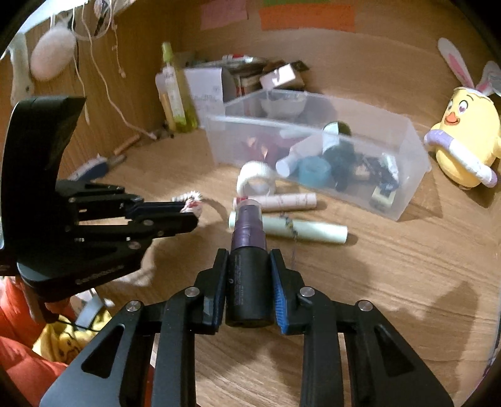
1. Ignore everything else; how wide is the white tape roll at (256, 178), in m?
About 0.037 m
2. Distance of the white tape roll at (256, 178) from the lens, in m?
About 0.188 m
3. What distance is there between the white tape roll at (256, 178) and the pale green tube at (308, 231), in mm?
About 71 mm
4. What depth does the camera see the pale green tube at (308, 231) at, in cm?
About 15.7 cm
